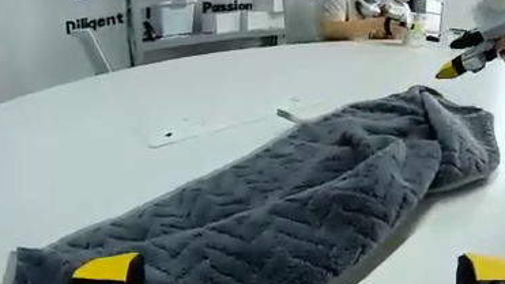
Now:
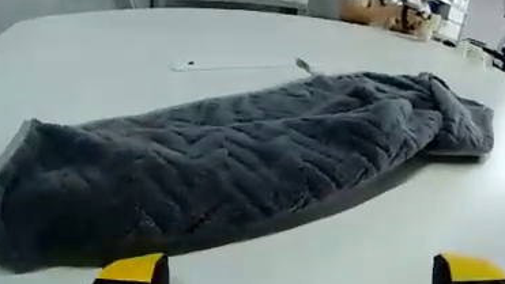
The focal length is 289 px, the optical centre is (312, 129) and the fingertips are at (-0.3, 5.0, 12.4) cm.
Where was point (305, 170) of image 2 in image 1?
[296, 268]
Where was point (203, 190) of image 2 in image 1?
out of view
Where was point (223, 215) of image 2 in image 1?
out of view
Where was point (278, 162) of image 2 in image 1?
[266, 266]
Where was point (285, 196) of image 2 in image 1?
out of view
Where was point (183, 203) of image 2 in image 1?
out of view
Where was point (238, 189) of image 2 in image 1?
out of view
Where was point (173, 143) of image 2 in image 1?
[157, 260]
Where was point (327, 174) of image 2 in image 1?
[321, 266]
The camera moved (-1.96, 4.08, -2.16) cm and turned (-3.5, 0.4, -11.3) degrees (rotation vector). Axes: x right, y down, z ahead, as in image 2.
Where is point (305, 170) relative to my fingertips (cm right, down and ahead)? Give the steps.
In image 1: (296, 268)
Lens distortion: too large to triangulate
Depth by eye ≈ 17.4 cm
Right of the camera = (x − centre x) × depth / focal length = (305 − 312) × 17.4 / 289 = -0.4 cm
Down from the camera = (y − centre y) × depth / focal length = (170 − 129) × 17.4 / 289 = 2.5 cm
Offset = (right, down, depth) − fingertips = (-0.4, 2.5, 17.4) − (-0.3, 5.0, 12.4) = (-0.1, -2.5, 5.0) cm
Would the fingertips close on that exact spot? no
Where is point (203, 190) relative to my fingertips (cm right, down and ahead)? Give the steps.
In image 1: out of view, so can't triangulate
Depth by eye ≈ 14.1 cm
Right of the camera ≈ -5.7 cm
Down from the camera ≈ 3.2 cm
Offset = (right, down, depth) − fingertips = (-5.7, 3.2, 14.1) − (-0.3, 5.0, 12.4) = (-5.4, -1.8, 1.7) cm
Would the fingertips close on that exact spot? no
